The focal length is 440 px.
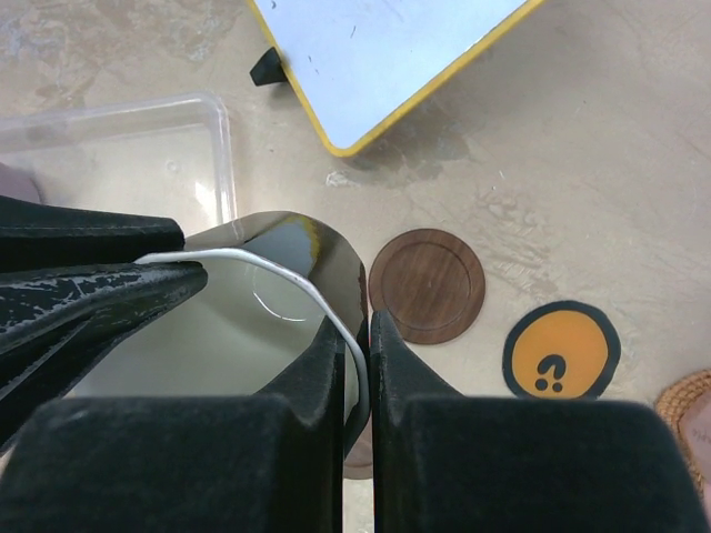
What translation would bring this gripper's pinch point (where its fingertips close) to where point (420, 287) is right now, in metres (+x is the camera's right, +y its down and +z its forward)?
(0.046, -0.004, 0.191)

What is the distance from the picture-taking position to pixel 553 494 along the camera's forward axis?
0.030m

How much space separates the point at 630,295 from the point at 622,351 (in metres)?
0.043

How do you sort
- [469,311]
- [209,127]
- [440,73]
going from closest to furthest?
[440,73] → [469,311] → [209,127]

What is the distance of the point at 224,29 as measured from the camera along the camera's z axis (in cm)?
36.6

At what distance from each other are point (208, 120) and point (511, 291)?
0.283 metres

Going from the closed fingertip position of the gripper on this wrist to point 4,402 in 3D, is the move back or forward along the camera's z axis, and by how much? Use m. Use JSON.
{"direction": "back", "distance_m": 0.052}

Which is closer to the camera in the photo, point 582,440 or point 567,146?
point 582,440

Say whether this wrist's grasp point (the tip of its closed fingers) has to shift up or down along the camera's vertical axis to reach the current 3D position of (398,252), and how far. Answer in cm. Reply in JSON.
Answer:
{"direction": "up", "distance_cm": 3.1}

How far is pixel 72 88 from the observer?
1.224 feet

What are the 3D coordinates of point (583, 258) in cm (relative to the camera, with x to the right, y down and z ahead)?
(17.2, -1.1, 33.8)

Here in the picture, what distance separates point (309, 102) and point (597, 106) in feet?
0.743

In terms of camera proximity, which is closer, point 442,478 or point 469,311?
point 442,478

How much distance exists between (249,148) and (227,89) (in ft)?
0.180

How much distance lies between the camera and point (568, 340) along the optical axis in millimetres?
335

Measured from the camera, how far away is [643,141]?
0.338 meters

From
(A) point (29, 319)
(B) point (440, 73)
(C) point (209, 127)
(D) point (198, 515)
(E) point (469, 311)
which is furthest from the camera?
(C) point (209, 127)

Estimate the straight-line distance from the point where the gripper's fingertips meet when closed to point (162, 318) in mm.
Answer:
75

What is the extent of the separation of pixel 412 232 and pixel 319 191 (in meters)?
0.083

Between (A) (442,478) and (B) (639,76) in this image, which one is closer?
(A) (442,478)

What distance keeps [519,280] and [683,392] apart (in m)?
0.147

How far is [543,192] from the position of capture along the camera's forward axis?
342 mm

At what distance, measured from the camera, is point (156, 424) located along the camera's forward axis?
0.033 m

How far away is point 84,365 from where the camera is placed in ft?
0.366

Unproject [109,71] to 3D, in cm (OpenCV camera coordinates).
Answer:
(-21.8, -17.3, 37.1)

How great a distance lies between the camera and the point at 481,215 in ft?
1.130

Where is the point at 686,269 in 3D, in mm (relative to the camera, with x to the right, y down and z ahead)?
(249, -2, 332)
